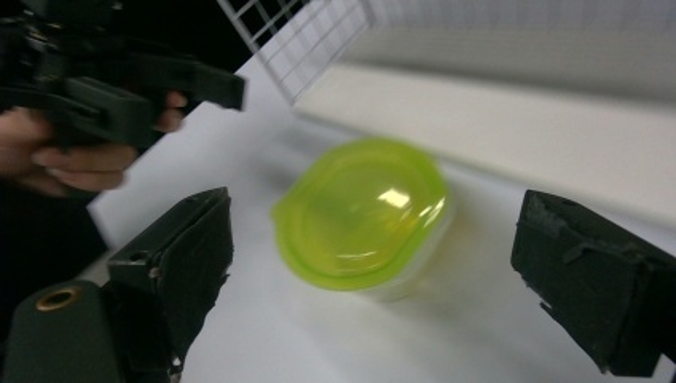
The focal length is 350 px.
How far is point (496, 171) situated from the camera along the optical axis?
0.766 feet

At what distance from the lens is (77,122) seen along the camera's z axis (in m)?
0.171

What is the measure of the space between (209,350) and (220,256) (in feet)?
0.719

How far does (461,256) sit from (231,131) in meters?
0.341

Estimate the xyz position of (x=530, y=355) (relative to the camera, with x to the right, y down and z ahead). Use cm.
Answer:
(9.8, 8.3, 17.4)

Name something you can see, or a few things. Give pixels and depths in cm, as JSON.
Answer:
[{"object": "tub", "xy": [364, 209], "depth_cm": 20.6}]

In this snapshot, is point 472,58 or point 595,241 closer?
point 595,241

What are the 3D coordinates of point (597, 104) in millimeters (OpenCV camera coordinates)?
(171, -57, 226)

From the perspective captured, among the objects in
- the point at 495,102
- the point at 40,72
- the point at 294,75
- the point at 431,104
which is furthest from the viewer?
the point at 294,75

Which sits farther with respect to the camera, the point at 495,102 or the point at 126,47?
the point at 495,102

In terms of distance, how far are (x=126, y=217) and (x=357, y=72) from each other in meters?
0.341

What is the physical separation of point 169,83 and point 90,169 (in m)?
0.082

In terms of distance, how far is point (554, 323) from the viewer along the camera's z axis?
17.8 centimetres

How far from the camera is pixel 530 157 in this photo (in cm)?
22.6

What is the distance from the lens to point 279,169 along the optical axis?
359 millimetres

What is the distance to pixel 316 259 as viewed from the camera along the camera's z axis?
19.6 cm

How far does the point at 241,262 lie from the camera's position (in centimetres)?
30.4

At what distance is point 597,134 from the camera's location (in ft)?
0.702
